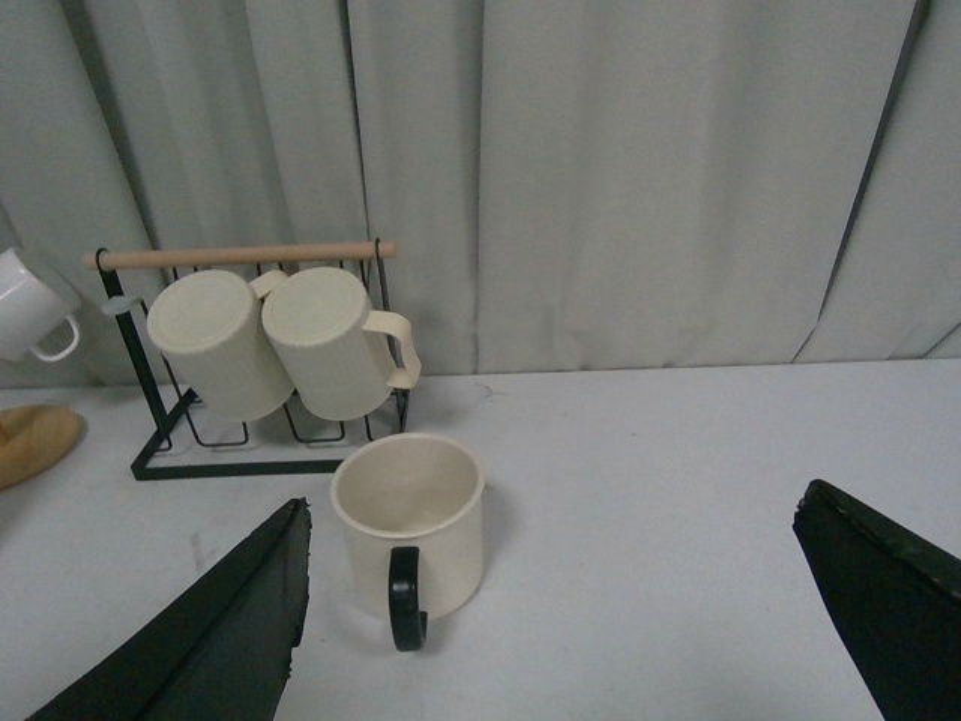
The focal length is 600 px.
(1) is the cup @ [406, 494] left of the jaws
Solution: Yes.
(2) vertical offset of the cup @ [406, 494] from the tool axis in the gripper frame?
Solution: Move 23.2 cm down.
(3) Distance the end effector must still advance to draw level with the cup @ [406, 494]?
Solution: About 25.8 cm along the axis.
